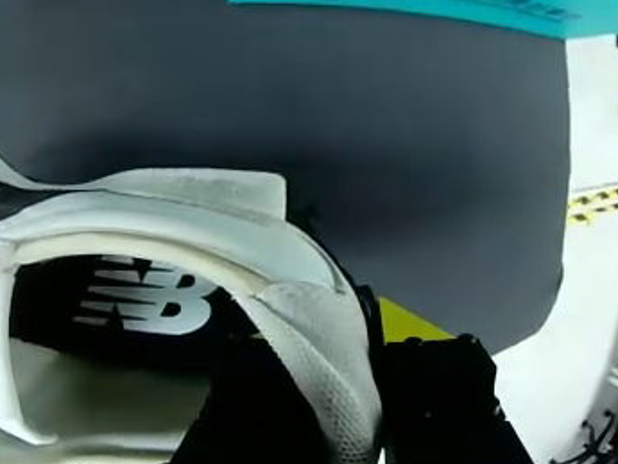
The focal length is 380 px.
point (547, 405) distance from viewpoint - 1808 millimetres.
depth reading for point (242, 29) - 273 millimetres.
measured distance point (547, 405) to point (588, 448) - 1111 millimetres.
